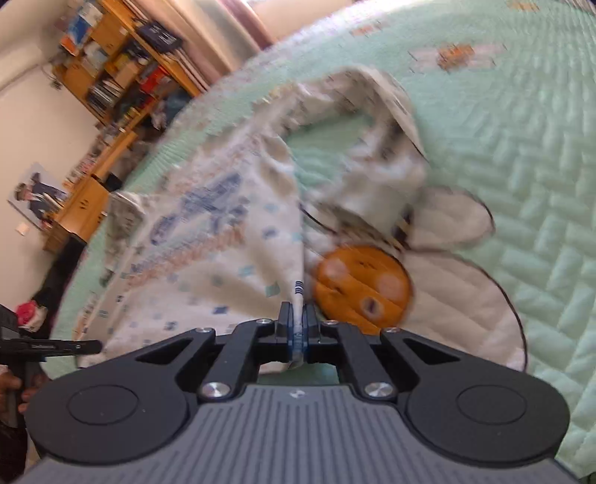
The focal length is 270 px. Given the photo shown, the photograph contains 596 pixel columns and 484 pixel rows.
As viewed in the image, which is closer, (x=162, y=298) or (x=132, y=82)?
(x=162, y=298)

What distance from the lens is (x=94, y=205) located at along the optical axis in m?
1.407

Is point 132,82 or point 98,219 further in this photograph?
point 132,82

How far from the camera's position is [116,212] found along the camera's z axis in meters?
0.491

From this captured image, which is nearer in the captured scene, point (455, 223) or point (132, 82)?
point (455, 223)

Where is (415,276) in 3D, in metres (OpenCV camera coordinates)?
(0.062, 0.018, 0.137)

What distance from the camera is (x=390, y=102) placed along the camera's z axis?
0.617 feet

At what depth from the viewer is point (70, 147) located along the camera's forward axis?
1.723 m

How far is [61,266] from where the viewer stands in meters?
1.282

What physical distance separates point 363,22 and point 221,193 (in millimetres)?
720

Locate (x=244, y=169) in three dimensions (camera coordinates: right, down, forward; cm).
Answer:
(-6.0, -8.1, 29.8)

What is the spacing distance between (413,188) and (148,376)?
0.162 metres

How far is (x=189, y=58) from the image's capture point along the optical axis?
1.909 meters

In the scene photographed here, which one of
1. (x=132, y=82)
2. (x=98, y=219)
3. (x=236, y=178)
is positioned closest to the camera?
(x=236, y=178)

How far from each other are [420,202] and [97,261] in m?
0.778

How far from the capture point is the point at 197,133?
28.76 inches

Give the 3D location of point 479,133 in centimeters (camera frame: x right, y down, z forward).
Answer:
(13.3, -8.0, 16.1)

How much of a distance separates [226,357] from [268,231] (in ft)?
0.448

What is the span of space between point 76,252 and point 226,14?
2.099m

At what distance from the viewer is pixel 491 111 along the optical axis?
0.543ft

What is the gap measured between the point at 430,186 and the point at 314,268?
0.092 m

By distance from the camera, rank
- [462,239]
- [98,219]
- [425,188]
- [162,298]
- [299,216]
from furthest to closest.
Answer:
[98,219] > [162,298] > [299,216] > [425,188] > [462,239]

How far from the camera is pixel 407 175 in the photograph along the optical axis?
0.163 meters
